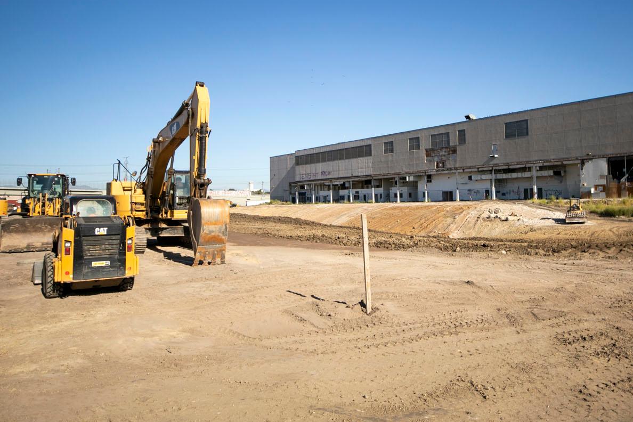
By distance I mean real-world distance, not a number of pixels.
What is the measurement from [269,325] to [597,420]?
588 centimetres

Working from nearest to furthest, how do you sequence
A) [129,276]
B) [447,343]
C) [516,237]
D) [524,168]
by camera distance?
1. [447,343]
2. [129,276]
3. [516,237]
4. [524,168]

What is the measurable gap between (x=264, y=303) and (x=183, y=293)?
8.41 ft

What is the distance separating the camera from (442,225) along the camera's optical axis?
114 feet

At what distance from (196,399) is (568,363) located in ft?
16.6

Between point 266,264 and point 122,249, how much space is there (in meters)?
5.79

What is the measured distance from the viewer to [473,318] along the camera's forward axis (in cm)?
936

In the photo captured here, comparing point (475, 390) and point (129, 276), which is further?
point (129, 276)

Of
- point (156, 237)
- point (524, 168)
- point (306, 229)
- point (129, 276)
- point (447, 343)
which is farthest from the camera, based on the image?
point (524, 168)

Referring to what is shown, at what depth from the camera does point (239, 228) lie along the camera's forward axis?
133ft

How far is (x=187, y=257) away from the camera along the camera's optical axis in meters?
19.3

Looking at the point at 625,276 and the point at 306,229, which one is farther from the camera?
the point at 306,229

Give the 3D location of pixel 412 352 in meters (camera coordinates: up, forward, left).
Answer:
(-2.16, 7.55, -1.52)

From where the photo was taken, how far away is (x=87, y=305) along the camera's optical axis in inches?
466

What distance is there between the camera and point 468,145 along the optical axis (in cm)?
5471

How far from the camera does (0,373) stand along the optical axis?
7.49m

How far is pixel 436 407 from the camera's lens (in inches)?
222

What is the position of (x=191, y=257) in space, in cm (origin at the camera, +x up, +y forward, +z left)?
(-166, 1937, 455)

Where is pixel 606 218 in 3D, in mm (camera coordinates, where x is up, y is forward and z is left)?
(-573, 29997, -19218)

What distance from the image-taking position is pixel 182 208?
21.2 metres

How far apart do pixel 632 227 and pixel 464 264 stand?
48.4ft

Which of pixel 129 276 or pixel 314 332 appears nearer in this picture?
pixel 314 332

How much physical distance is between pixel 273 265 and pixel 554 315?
10078 millimetres
